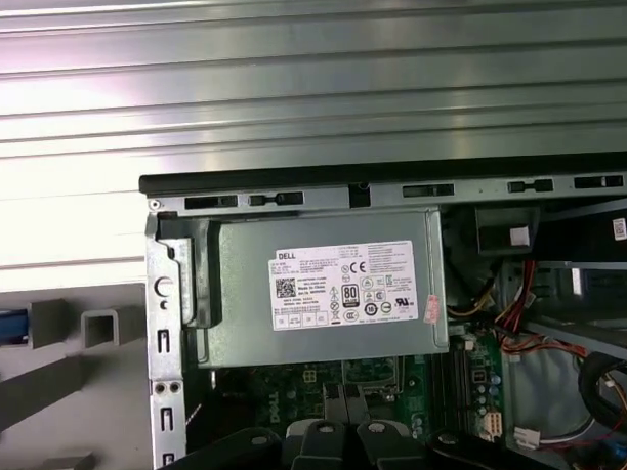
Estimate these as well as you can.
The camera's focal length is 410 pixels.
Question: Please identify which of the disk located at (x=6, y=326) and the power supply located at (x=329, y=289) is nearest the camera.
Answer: The power supply

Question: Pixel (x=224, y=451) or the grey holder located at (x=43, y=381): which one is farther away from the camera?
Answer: The grey holder located at (x=43, y=381)

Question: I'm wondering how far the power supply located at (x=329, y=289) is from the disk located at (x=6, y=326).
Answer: 10.3 inches

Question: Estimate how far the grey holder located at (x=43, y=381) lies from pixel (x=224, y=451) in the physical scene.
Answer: 11.0 inches

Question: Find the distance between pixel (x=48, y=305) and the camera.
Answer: 13.5 inches

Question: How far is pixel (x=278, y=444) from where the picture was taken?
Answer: 4.3 inches

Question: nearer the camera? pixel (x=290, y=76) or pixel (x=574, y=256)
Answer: Pixel (x=574, y=256)

